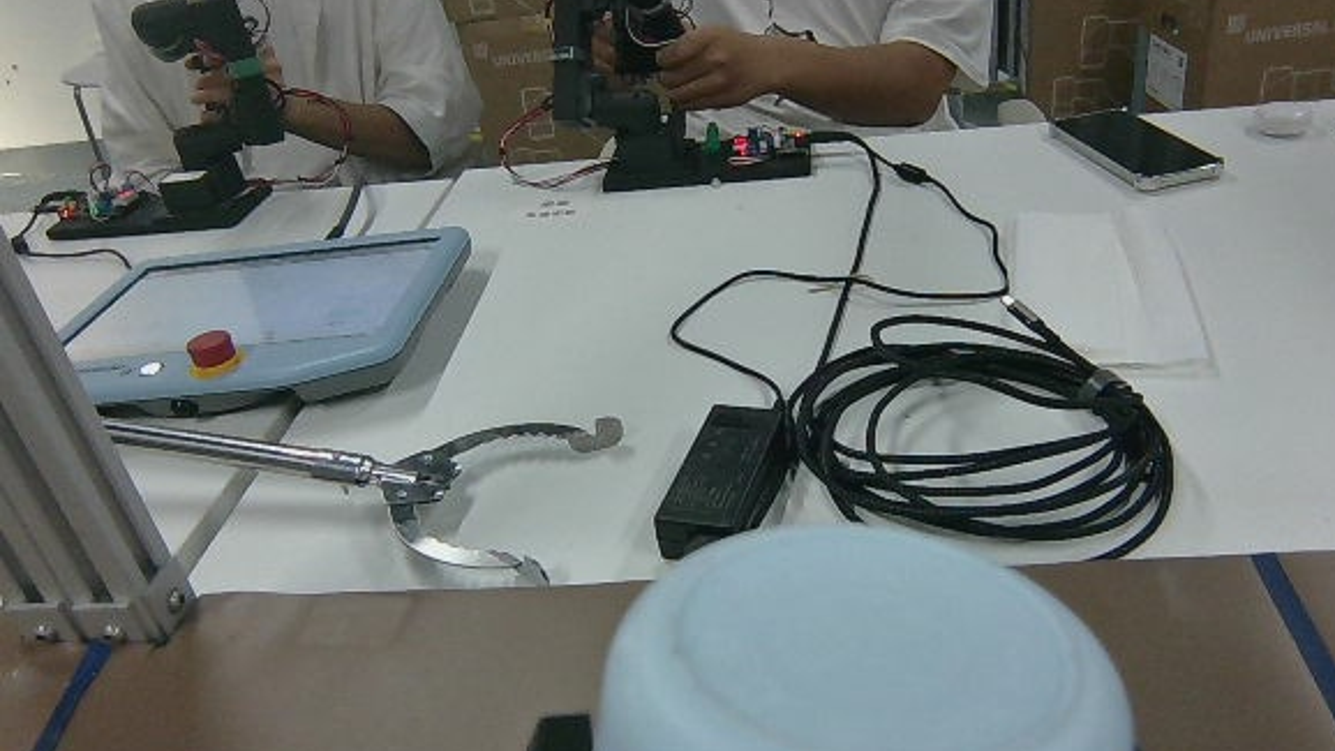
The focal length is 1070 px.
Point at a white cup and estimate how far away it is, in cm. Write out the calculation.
Location: (860, 733)
Edge pixels: (597, 729), (1130, 729)
Span in pixels = 1130 - 597 = 533 px
True span ≈ 5.8 cm
Depth = focal length × true span / span in pixels = 1070 × 5.8 / 533 = 11.6 cm
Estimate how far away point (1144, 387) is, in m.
0.66
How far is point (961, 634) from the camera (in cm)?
12.2
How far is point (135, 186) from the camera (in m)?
1.09
